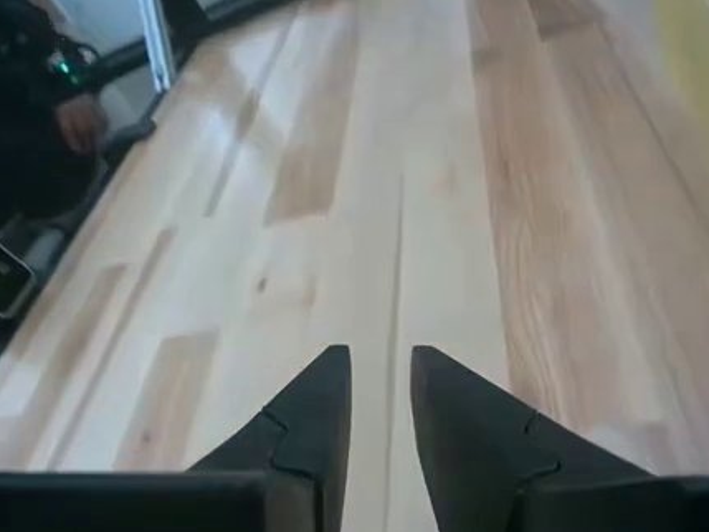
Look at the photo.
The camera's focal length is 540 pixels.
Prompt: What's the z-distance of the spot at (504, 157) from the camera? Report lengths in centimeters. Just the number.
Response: 28.1

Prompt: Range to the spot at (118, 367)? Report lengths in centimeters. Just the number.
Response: 28.6

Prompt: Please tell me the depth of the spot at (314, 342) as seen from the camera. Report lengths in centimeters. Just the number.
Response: 24.3

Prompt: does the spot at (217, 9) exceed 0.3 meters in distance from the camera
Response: Yes

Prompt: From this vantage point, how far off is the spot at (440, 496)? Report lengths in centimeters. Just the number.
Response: 8.7

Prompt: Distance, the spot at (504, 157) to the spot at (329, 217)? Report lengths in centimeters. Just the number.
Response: 9.8

